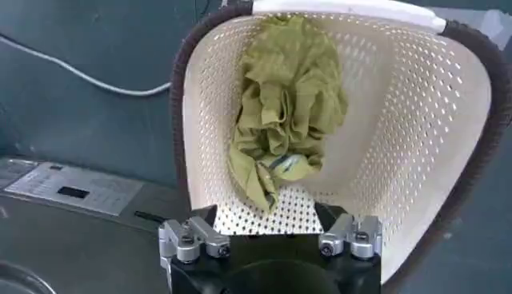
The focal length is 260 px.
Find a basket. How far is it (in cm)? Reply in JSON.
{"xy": [410, 149], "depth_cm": 35.3}
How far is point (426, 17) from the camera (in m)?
0.23
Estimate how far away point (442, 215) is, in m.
0.31
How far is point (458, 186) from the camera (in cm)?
29.3
